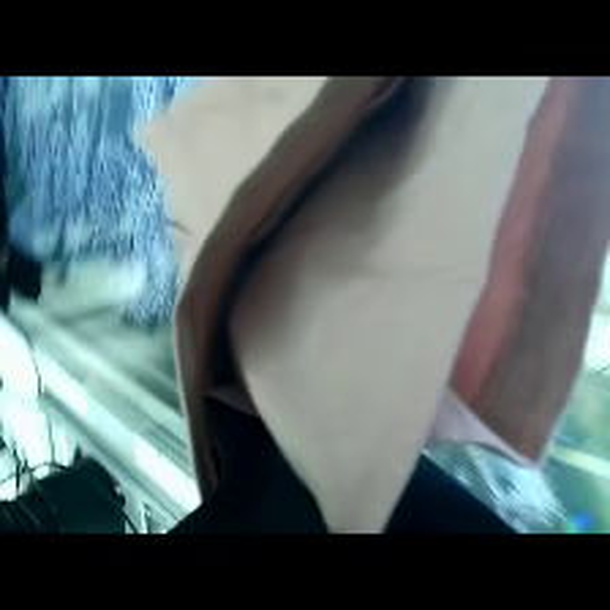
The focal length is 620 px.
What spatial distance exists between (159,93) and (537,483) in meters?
0.357

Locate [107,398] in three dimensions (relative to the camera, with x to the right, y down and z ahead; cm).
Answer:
(-16.5, 6.3, 65.2)

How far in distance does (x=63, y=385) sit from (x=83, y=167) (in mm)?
271

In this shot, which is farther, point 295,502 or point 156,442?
point 156,442

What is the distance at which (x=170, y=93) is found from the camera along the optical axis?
44.3cm

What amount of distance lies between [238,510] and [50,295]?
613mm

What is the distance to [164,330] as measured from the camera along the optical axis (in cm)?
54.0

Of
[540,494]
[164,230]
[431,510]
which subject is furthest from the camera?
[164,230]

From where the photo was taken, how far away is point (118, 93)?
1.588 ft

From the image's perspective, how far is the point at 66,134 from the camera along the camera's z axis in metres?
0.554

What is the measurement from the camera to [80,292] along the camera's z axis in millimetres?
623

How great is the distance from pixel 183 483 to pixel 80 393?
0.177m

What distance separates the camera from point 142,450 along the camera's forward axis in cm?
63.3

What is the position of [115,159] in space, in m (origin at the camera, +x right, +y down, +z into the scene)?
(-0.123, -0.148, 0.513)

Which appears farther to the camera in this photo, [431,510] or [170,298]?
[170,298]

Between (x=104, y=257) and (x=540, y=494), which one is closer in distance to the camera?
(x=540, y=494)

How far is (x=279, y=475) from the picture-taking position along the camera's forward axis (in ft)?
0.388

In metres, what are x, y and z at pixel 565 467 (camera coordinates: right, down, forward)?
(0.154, 0.066, 0.322)

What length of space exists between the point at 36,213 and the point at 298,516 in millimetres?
603

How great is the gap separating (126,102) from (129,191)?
7.0 cm

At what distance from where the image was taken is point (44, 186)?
0.610 metres

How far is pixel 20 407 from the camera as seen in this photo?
2.727 ft

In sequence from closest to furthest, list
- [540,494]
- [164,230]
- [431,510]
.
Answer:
[431,510] → [540,494] → [164,230]
